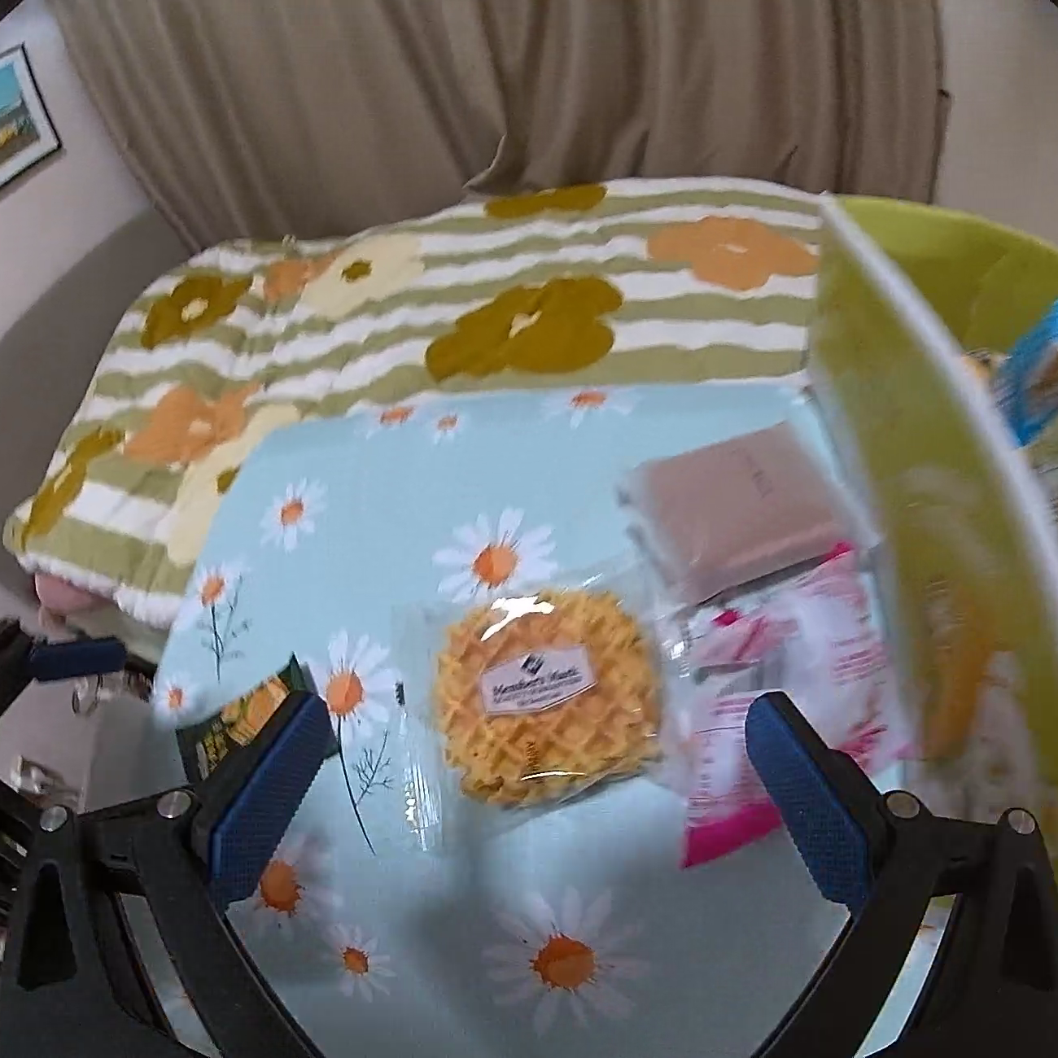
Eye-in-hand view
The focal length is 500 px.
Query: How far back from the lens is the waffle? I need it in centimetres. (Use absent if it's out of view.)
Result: 17.5 centimetres
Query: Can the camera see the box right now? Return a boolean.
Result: True
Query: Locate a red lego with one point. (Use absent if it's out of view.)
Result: absent
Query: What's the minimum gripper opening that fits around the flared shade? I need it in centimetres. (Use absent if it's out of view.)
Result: absent
